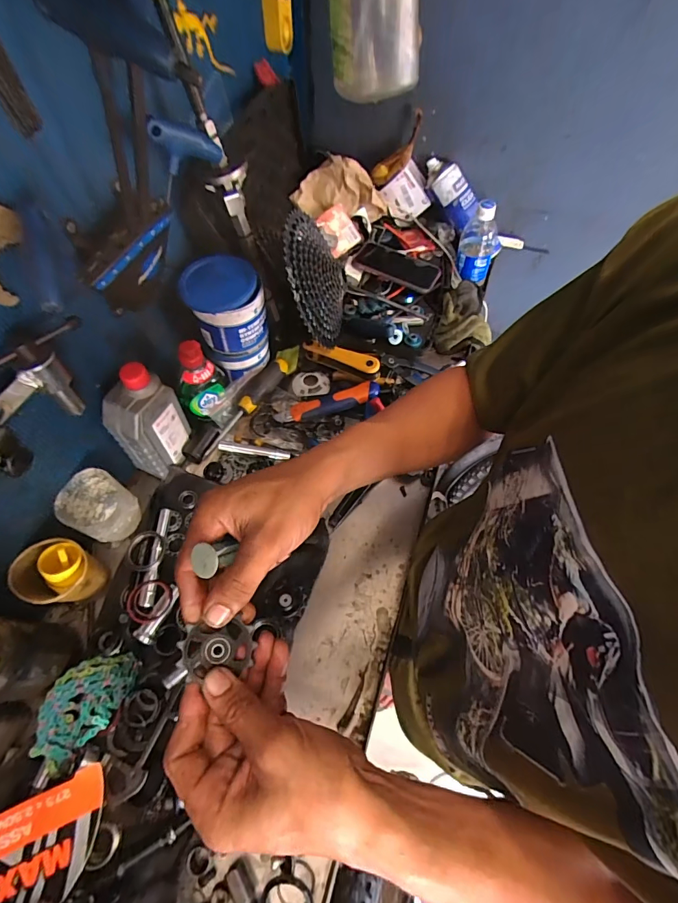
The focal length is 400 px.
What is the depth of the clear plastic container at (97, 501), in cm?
51.2
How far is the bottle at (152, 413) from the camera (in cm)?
53.0
